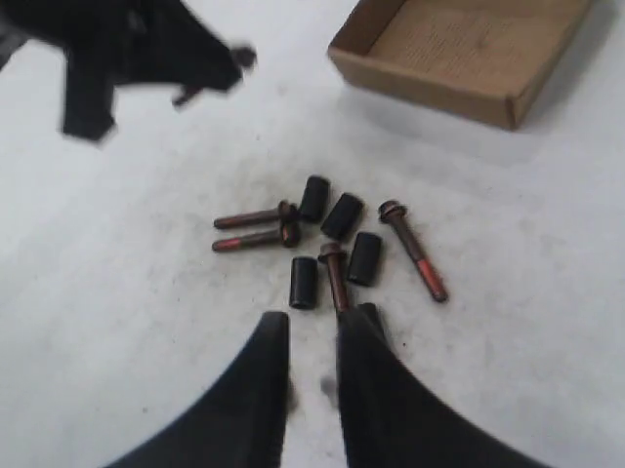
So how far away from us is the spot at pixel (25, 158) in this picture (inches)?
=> Depth: 21.9 inches.
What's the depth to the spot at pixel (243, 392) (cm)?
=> Approximately 8.0 centimeters.
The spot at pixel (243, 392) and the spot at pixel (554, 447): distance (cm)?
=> 22.6 centimeters or so.
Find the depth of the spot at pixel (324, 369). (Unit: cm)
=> The depth is 30.5 centimeters.
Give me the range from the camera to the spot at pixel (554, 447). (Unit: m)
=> The camera is 0.241 meters from the spot at pixel (554, 447).
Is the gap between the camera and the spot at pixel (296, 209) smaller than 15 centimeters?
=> Nope
